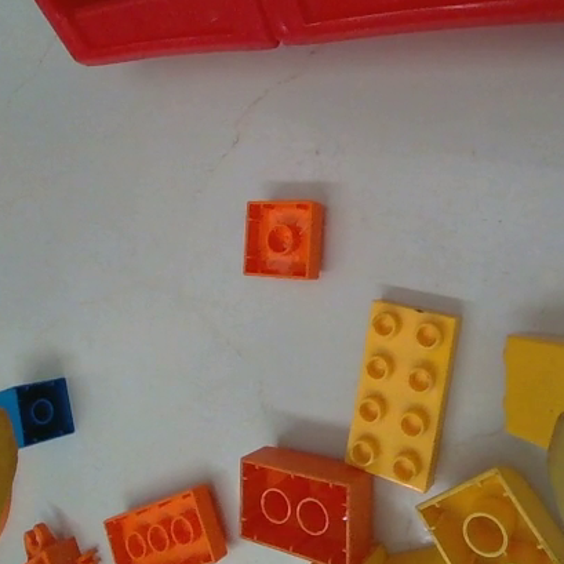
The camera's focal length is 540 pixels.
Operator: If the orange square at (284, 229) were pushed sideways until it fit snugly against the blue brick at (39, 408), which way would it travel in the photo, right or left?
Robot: Left
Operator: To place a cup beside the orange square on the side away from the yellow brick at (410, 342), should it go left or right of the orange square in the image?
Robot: Left
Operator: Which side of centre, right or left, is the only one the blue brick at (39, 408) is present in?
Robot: Left
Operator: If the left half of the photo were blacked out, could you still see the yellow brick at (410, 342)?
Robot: Yes
